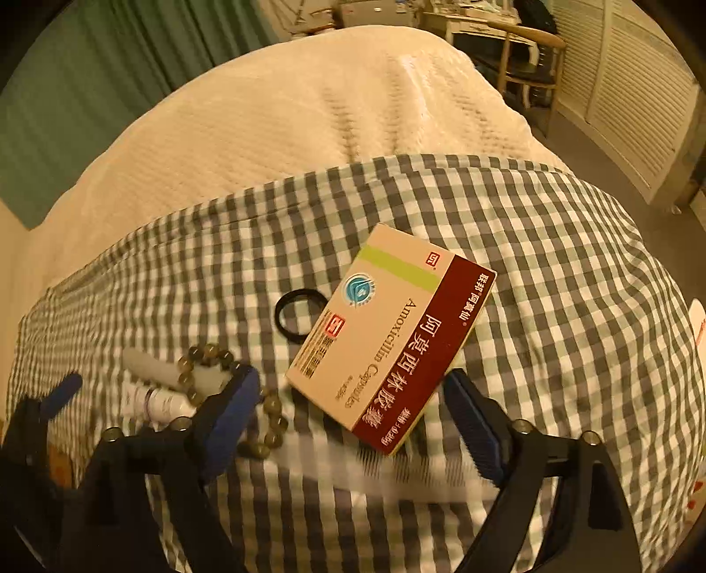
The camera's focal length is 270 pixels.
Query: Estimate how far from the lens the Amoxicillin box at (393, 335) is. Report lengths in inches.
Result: around 4.8 in
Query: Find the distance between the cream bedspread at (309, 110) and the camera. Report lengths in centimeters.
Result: around 23.6 cm
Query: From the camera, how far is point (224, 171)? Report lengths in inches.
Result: around 8.8 in
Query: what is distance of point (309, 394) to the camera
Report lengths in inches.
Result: around 5.1 in
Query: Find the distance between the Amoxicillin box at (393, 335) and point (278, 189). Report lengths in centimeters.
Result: around 14.9 cm
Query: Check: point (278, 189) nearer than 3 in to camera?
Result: no
